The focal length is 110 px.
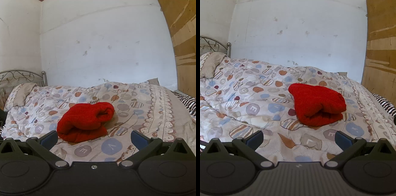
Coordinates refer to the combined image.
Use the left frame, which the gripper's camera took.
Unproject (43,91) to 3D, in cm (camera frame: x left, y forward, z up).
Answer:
(55.5, 104.9, 6.9)

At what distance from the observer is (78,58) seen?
69.93 inches

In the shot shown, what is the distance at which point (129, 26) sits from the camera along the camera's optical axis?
1.423m

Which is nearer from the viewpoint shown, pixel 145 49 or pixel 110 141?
pixel 110 141

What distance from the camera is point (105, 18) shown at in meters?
1.495

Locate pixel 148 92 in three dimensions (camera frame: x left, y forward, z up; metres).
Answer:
(-0.359, 0.747, 0.044)

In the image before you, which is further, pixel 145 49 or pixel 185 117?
pixel 145 49

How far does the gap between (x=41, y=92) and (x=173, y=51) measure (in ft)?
5.948

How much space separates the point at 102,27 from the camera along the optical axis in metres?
1.544

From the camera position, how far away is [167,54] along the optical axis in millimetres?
1327

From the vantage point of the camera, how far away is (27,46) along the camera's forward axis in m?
1.623

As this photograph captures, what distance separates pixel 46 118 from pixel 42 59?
1.822 meters

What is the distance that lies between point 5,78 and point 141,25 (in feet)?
7.091

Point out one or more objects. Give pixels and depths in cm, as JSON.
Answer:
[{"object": "curly metal headboard", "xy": [11, 78], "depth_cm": 133.3}, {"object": "red garment", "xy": [85, 122], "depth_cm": 36.6}, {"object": "scuffed white wall", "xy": [108, 45], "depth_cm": 158.9}]

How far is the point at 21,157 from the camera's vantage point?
5.1cm

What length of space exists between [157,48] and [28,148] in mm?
1761

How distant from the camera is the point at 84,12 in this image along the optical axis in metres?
1.565

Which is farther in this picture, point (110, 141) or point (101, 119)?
point (101, 119)
